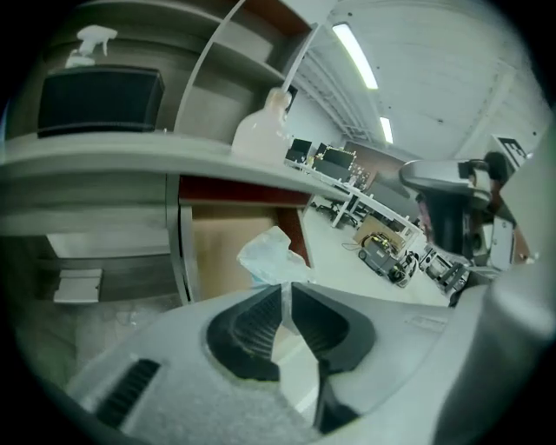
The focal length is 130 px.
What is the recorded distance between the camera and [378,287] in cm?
121.8

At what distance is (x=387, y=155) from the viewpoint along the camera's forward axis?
340.5 cm

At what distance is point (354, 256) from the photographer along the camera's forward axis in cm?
163.9

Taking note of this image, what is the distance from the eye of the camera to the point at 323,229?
6.884 ft

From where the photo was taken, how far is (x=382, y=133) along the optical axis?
9.937 ft

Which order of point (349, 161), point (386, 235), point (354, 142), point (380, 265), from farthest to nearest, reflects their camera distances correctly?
point (354, 142)
point (349, 161)
point (386, 235)
point (380, 265)

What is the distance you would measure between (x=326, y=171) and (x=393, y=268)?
1.940m

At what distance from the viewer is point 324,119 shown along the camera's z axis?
3.469m

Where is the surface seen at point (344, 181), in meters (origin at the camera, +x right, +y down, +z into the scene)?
(1.115, -0.696, 2.091)

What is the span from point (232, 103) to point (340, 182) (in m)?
2.150

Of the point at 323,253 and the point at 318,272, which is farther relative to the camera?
the point at 323,253

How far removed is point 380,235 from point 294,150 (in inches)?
97.85

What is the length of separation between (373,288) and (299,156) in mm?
2799

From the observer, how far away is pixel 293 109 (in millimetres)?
2823

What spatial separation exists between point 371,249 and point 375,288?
505 millimetres

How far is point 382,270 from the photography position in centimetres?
137.4

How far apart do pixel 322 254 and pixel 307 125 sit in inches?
146.10

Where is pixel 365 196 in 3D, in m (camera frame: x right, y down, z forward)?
(1.306, -0.376, 1.792)

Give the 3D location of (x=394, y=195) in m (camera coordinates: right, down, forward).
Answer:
(1.669, -0.382, 1.535)

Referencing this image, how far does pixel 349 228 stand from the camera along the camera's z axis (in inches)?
103.02

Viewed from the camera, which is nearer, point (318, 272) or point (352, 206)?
point (318, 272)

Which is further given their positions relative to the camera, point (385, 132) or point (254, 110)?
point (385, 132)

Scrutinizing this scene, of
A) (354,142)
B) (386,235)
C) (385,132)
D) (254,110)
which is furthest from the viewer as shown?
(354,142)
